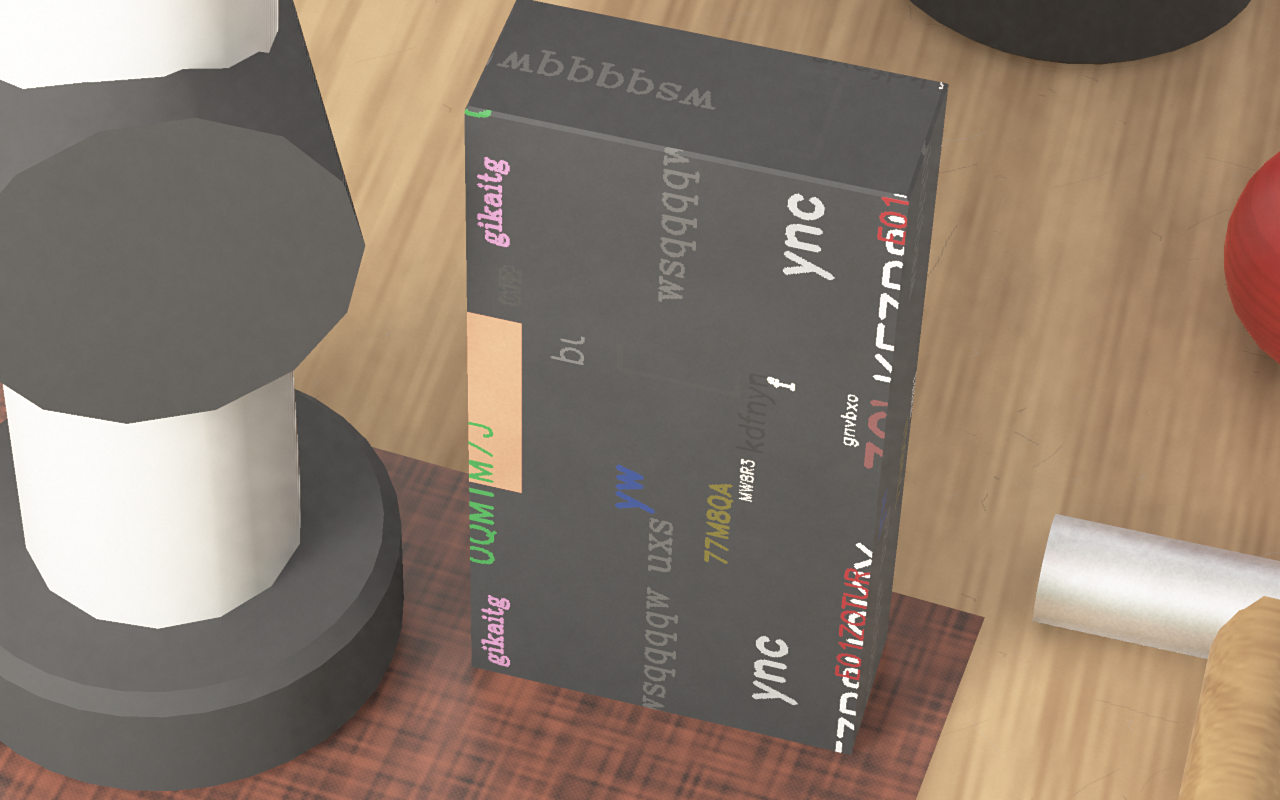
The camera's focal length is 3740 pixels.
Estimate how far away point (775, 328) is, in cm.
78.3
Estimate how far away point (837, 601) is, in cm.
83.8
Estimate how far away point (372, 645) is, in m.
0.869
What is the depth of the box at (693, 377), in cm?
82.6
